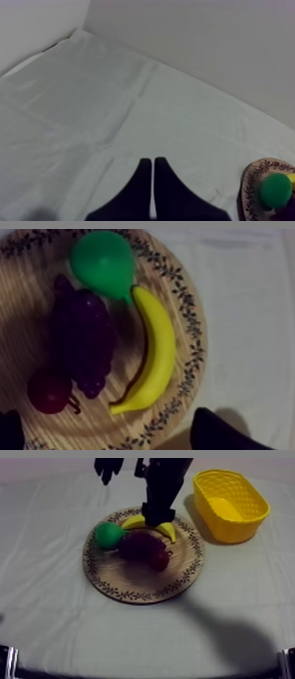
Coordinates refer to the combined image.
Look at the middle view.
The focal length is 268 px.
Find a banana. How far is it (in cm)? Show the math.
Pixel: (158, 353)
Edge pixels: (137, 409), (158, 299)
Size in the image = sqrt((158 - 137)**2 + (409 - 299)**2) = 112 px
Real size ~ 12.7 cm
Distance from the camera = focal length * real size / size in the image = 268 * 12.7 / 112 = 30.4 cm
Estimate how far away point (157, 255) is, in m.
0.302
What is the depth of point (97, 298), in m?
0.258
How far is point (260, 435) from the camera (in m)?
0.404
